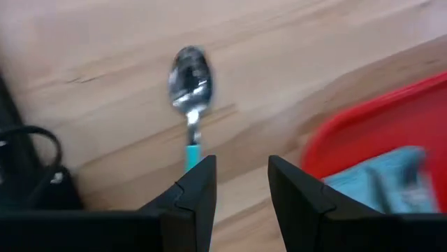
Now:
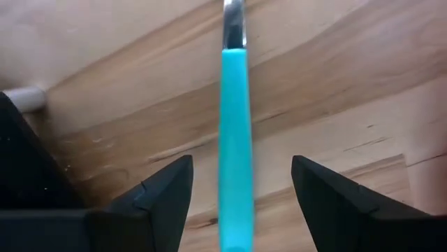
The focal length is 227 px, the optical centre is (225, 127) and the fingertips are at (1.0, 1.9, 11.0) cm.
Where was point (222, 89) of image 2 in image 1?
[186, 162]
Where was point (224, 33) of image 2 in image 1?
[188, 138]
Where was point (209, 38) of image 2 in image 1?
[179, 140]
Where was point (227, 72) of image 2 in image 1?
[190, 155]
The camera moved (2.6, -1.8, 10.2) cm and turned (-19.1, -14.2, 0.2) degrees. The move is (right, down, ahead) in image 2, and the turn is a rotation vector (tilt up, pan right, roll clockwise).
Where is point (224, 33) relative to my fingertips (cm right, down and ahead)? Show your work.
Match in image 1: (188, 138)
Lens distortion: small
Without the rotation = (188, 138) rotated by (19.1, 14.2, -0.2) degrees = (245, 60)
Shift in y = 60 - 33 = 27 px
Pixels from centre = 60 - 127 = -67 px
Depth = (focal length * move down - pixels from centre * move ahead) / shift = (227 * (-1.8) - (-67) * 10.2) / 27 = (-408.6 - (-683.4)) / 27 = 274.8 / 27 = 10.2 cm
Right of the camera = (x - centre x) * depth / focal length = (224 - 225) * 10.2 / 227 = 0.0 cm
Down from the camera = (y - centre y) * depth / focal length = (33 - 127) * 10.2 / 227 = -4.2 cm
Offset = (right, down, depth) - fingertips = (0.0, -4.2, 10.2) - (1.0, 1.9, 11.0) = (-1.0, -6.1, -0.8) cm
Between the fingers? no
